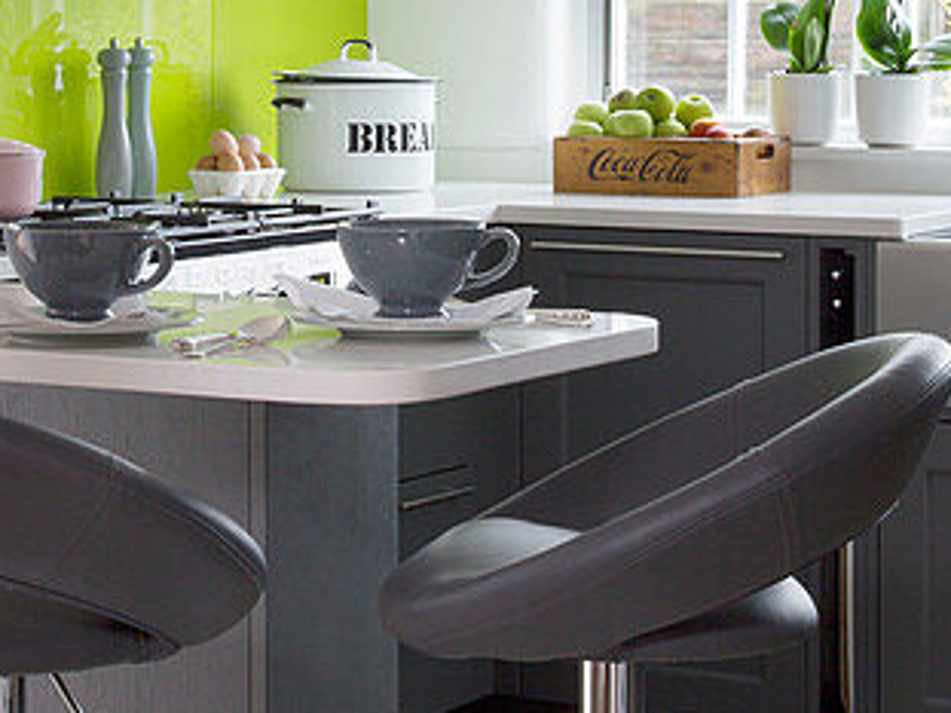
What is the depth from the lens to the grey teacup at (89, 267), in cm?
297.1
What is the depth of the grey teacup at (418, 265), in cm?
293.4
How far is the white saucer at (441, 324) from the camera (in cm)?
294.3
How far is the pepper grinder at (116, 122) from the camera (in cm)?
539.1
